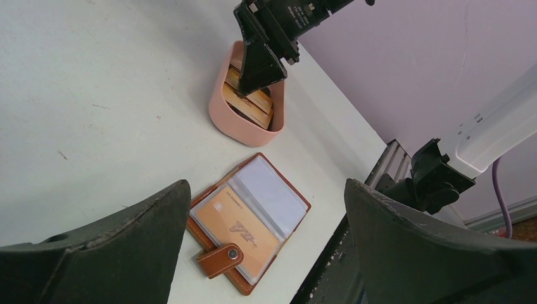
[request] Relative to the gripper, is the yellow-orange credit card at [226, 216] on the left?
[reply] Yes.
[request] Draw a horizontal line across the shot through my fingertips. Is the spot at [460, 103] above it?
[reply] Yes.
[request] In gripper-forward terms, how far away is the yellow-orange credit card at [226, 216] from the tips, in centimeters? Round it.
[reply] I'd say 5 centimeters.
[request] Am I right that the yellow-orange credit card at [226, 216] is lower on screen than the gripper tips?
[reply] Yes.
